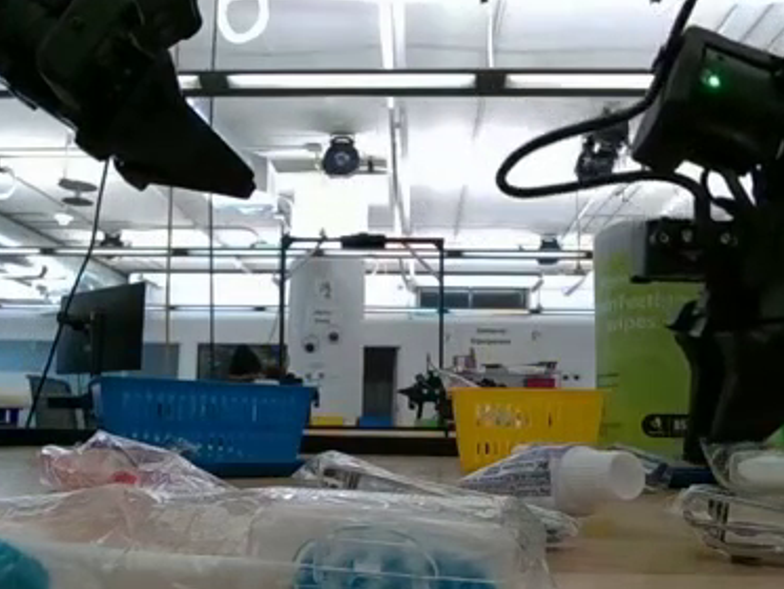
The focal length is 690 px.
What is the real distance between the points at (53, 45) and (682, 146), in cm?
31.8
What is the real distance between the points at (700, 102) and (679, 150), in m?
0.028
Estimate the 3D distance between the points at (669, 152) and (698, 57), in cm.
5.0
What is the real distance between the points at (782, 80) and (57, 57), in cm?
35.9
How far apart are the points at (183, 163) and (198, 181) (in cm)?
3.9
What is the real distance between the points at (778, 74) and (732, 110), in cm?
4.7
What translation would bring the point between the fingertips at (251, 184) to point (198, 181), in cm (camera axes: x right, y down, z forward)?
-3.4, -0.3, 0.9
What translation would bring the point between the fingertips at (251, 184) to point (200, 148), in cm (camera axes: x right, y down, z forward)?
-2.3, -1.4, -2.8
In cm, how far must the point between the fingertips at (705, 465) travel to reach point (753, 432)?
3.8
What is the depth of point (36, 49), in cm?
30.8
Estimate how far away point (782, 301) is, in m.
0.301
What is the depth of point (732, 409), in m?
0.354
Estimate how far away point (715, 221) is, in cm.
34.2
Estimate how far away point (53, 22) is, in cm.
31.2
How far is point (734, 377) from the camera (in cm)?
35.7
